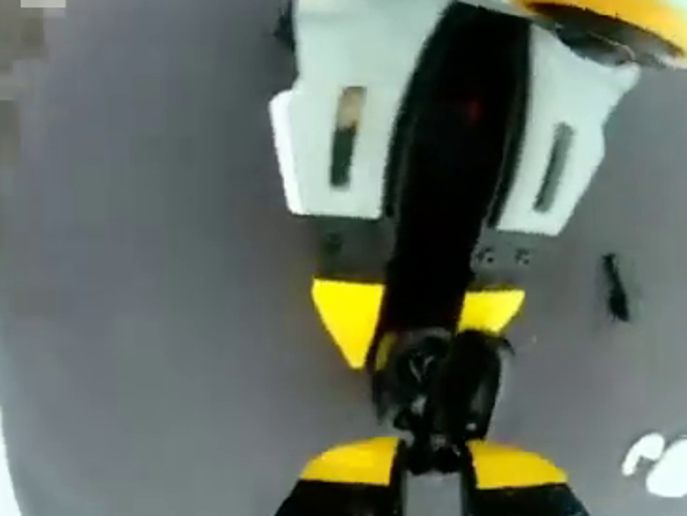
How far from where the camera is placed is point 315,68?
7.8cm

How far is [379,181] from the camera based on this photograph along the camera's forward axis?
0.094 meters

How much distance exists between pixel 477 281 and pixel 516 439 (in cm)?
10.9

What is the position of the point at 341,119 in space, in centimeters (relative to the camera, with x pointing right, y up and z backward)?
(-0.1, 3.2, -8.8)

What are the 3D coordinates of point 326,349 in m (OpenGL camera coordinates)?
(-0.007, -0.035, -0.153)

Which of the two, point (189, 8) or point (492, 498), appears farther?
point (189, 8)

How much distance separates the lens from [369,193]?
95 mm

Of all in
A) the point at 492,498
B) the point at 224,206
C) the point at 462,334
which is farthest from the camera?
the point at 224,206

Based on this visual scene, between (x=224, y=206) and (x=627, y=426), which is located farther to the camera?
(x=627, y=426)

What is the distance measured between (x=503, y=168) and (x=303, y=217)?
0.074m

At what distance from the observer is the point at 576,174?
0.093 metres

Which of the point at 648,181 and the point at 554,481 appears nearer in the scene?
the point at 554,481

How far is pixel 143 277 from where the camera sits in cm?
14.5

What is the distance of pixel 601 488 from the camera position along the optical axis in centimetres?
18.3

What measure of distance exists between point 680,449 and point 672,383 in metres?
0.061

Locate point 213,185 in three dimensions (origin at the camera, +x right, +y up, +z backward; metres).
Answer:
(-0.048, 0.026, -0.139)

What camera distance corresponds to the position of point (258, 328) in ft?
0.494

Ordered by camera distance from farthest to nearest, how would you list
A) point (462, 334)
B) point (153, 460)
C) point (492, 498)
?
point (153, 460)
point (462, 334)
point (492, 498)

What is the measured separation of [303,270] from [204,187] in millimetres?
48

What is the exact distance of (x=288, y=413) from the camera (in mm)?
159

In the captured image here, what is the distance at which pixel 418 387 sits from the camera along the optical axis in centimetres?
11.9

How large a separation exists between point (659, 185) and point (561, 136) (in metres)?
0.107

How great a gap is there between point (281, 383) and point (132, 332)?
0.067 meters
